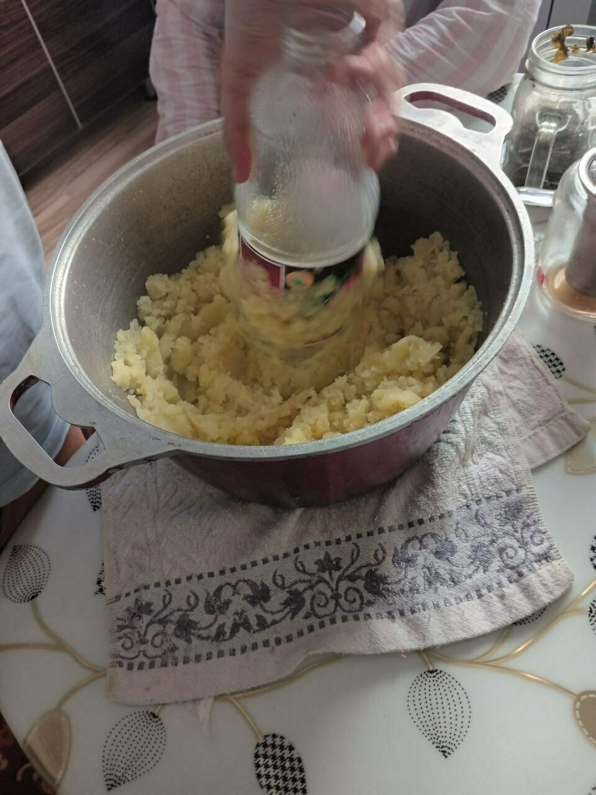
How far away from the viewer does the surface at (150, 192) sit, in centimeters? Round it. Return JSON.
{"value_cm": 64}
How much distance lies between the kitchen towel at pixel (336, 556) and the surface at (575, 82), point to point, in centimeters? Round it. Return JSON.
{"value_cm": 39}
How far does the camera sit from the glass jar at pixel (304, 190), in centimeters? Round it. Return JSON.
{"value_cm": 54}
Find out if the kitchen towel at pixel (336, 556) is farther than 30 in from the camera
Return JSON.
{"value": false}
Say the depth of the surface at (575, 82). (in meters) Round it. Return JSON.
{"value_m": 0.63}
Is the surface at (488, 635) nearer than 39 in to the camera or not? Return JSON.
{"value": true}
